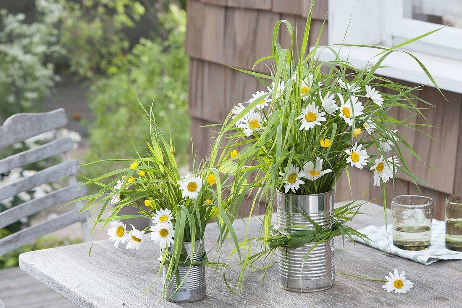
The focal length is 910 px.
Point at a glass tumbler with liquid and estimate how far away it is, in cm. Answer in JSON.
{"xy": [412, 221], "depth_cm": 173.6}
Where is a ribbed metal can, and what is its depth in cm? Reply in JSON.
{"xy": [299, 258], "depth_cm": 155.4}
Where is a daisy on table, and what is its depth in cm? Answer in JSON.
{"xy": [397, 282], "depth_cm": 157.4}
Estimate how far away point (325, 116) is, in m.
1.524
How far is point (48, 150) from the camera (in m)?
2.384
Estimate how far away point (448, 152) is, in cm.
214.1
